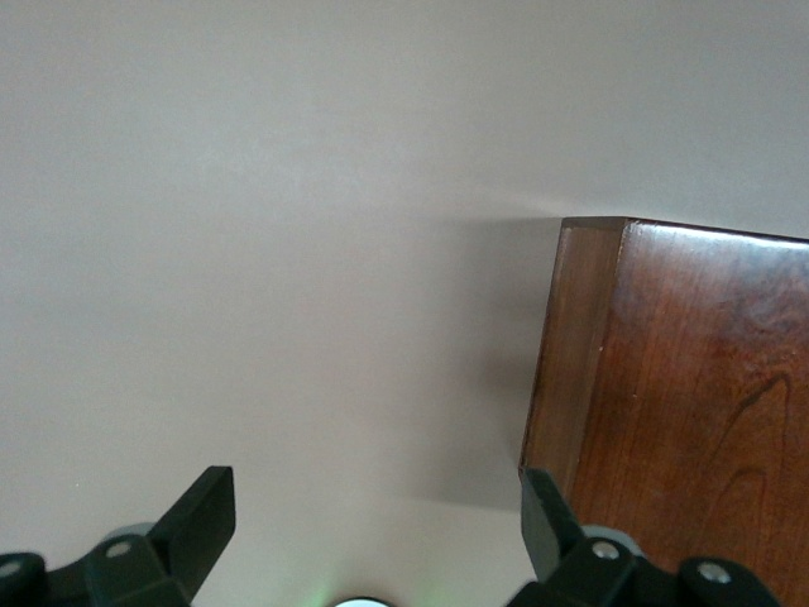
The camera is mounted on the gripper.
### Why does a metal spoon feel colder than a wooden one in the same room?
Metal carries heat away from your hand faster than wood does.

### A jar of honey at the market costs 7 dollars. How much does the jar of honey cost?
7 dollars

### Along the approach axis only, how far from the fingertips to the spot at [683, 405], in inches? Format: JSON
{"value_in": 10.3}

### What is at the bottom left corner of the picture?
It is a black finger of the gripper, with metal screws in it.

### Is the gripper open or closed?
The gripper is open, with its two fingers well apart.

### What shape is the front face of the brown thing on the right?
Flat and four-sided, with straight edges

